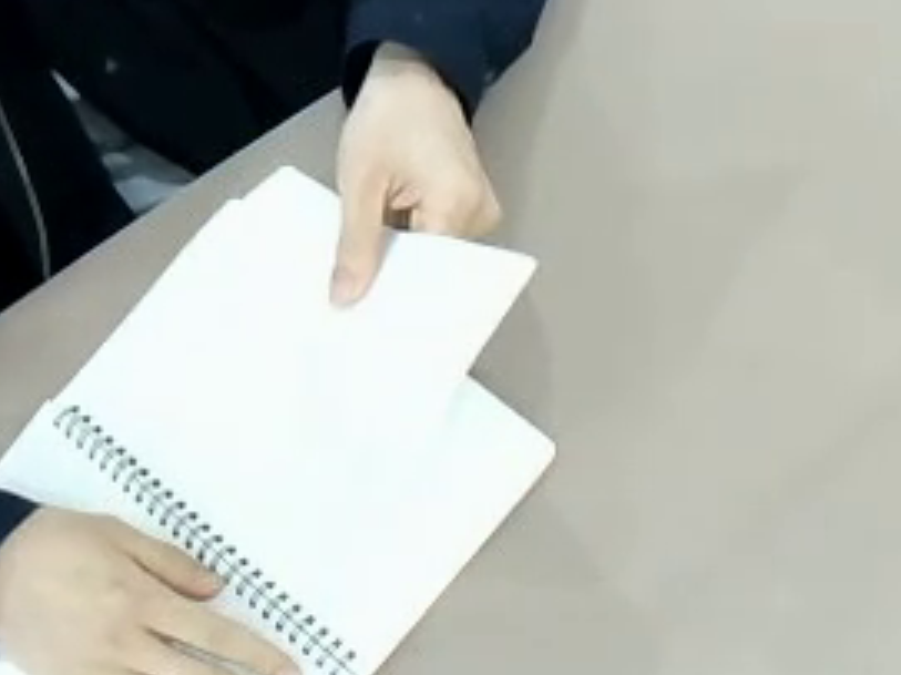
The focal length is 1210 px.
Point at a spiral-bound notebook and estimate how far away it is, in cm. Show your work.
Position in the image: (277, 430)
Edges: (110, 337), (420, 614)
Size in pixels = √((420 − 110)² + (614 − 337)²) = 416 px
Physical size ≈ 20.6 cm
Depth = focal length × physical size / size in pixels = 1210 × 20.6 / 416 = 59.9 cm
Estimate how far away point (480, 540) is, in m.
0.549
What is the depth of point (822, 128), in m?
0.575
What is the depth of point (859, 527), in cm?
53.0
